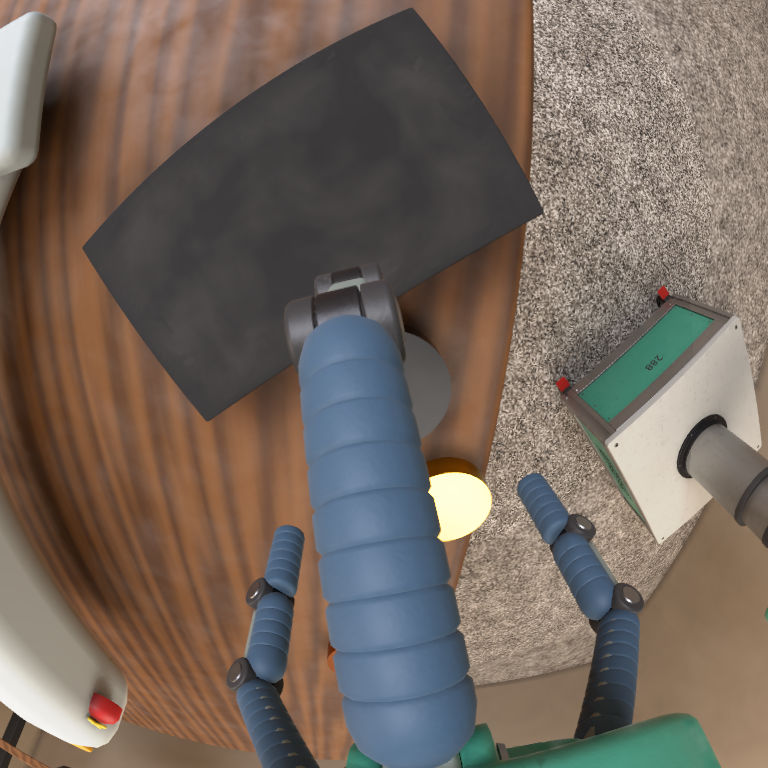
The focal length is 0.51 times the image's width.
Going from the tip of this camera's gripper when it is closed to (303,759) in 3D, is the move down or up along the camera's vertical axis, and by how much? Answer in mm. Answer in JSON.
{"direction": "down", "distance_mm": 73}

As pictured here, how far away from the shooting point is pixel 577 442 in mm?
1152

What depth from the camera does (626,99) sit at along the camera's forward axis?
2.443 feet

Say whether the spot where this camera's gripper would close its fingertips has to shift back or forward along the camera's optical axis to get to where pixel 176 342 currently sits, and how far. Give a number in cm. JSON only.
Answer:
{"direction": "forward", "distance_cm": 2.1}

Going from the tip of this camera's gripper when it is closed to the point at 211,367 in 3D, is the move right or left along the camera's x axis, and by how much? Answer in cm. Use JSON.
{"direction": "left", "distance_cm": 9.9}

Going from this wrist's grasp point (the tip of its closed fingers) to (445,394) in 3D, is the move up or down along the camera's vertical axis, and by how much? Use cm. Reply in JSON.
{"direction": "up", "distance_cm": 2.5}

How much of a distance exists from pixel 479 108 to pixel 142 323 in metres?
0.209

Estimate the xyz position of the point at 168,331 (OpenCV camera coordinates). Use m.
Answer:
(-0.117, -0.029, 0.192)

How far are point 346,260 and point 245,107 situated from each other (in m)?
0.095

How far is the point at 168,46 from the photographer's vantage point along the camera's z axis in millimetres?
160

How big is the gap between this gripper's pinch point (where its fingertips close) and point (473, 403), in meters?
0.112

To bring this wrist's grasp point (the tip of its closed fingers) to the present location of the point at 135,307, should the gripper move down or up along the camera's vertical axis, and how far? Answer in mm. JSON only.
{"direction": "up", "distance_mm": 73}

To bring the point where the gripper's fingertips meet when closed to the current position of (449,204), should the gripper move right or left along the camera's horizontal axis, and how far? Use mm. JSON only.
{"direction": "right", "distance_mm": 26}

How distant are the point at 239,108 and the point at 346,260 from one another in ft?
0.317

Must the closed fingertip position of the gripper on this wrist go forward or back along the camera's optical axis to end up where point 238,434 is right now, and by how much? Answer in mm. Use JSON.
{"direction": "forward", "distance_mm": 96}

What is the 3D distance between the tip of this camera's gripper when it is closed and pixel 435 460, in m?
0.116

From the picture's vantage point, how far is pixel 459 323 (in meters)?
0.245

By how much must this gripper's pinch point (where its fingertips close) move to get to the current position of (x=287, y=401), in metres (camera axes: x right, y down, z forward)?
(-0.070, -0.019, 0.087)

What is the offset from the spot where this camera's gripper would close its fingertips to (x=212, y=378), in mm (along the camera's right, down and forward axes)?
(-100, -34, 31)

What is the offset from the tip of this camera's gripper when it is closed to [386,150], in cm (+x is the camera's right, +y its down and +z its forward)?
(-0.4, -14.1, -0.9)
